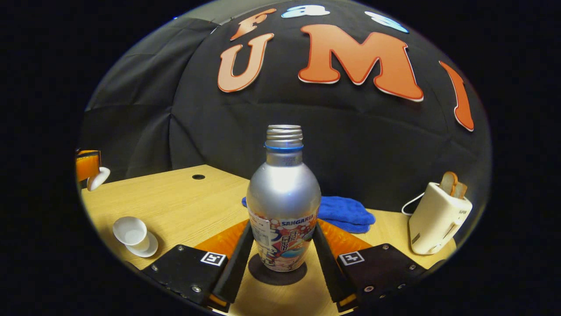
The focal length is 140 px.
I need to know if the spot at pixel [300, 171] is closer than 0.05 m to the camera. Answer in JSON.
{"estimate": false}
i need the depth for the spot at pixel [351, 179]
[meters] Answer in JSON.
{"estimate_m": 0.323}
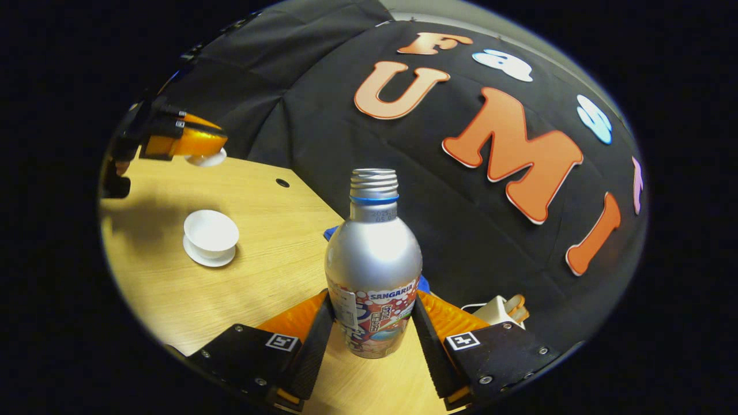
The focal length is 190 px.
I need to know if the spot at pixel [503, 104] is closer than 0.21 m to the camera. Answer in JSON.
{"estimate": false}
i need the depth for the spot at pixel [402, 129]
[meters] Answer in JSON.
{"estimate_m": 0.414}
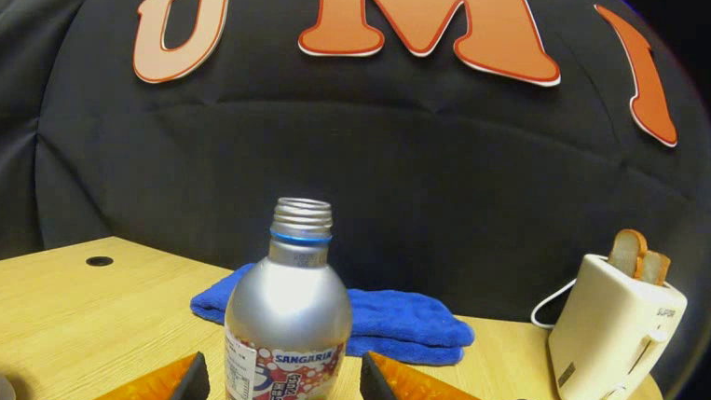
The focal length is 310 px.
I need to know if the spot at pixel [153, 59] is closer than 0.6 m to the camera. Answer in JSON.
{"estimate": true}
i need the depth for the spot at pixel [218, 157]
[meters] Answer in JSON.
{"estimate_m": 0.387}
